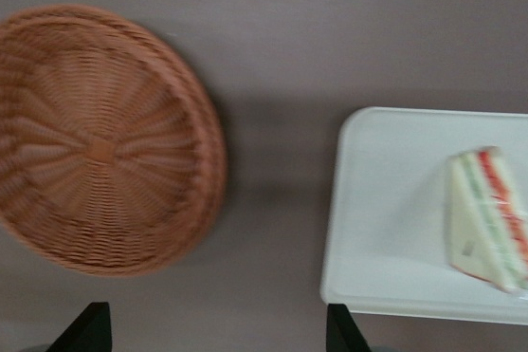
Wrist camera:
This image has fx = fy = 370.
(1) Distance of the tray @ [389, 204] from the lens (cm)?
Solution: Somewhere near 43.2 cm.
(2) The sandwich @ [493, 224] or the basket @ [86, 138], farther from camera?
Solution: The basket, it's more distant.
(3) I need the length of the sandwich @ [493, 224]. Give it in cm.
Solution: I'd say 14.9 cm.
